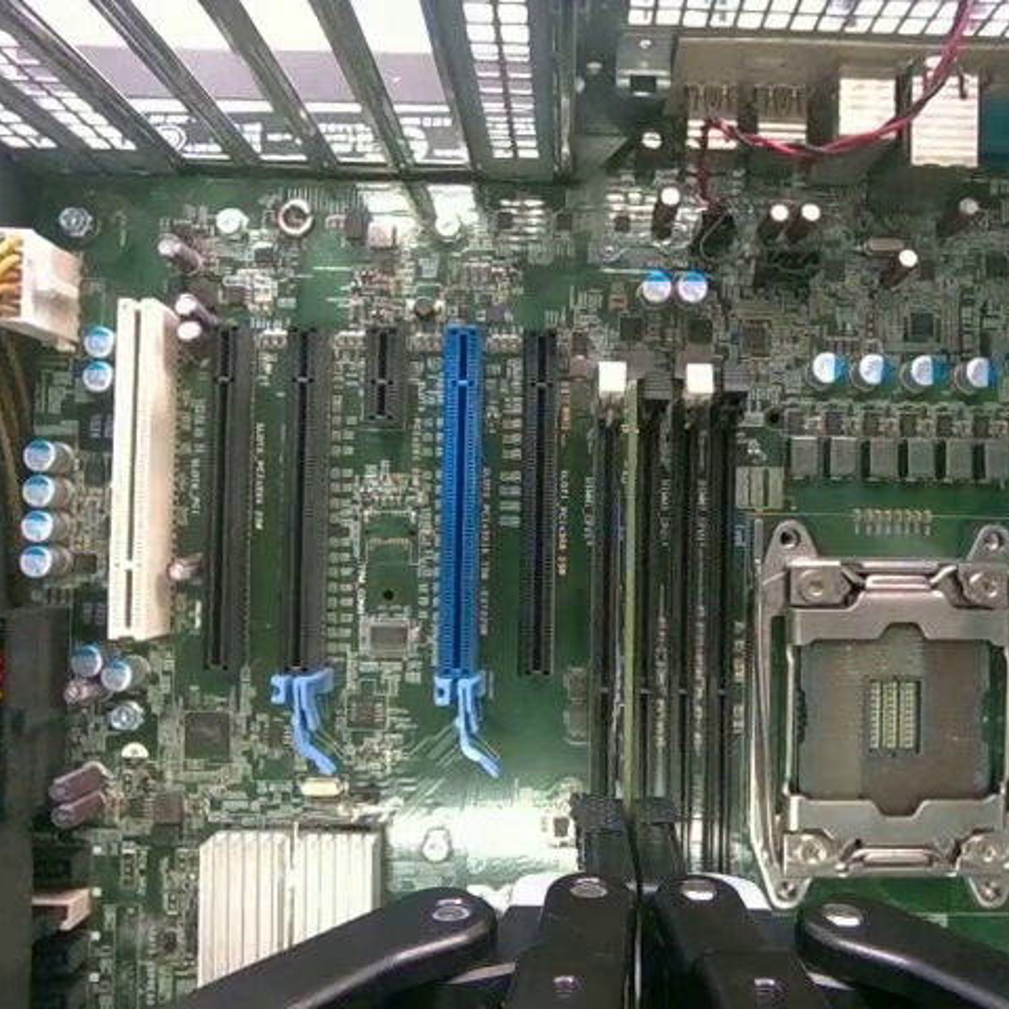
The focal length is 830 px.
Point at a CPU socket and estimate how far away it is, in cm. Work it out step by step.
Pixel: (896, 751)
Endpoints: (900, 560), (900, 875)
Size in the image = 875 - 560 = 315 px
Physical size ≈ 8.5 cm
Depth = focal length × physical size / size in the image = 830 × 8.5 / 315 = 22.4 cm
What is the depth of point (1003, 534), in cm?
22.8
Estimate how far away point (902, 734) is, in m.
0.22
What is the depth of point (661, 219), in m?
0.23
